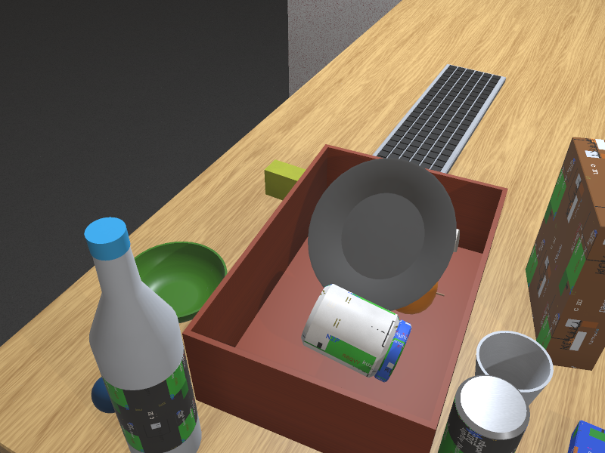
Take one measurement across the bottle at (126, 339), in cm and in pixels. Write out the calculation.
Physical size ~ 7.3 cm
Edge pixels: (91, 347), (179, 328)
Apparent size = sqrt((179 - 91)**2 + (347 - 328)**2) = 90 px
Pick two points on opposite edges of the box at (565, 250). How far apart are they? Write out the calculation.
Physical size ~ 25.0 cm
Edge pixels: (565, 157), (565, 366)
Apparent size = 366 - 157 = 209 px
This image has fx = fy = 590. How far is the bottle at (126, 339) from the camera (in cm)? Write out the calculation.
Depth = focal length * physical size / apparent size = 590 * 7.3 / 90 = 47.9 cm
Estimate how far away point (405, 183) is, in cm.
73.5
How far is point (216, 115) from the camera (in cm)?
290.4
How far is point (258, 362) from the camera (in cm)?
56.6
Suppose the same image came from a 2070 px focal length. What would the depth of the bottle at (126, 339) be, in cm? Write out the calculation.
Depth = focal length * physical size / apparent size = 2070 * 7.3 / 90 = 167.9 cm
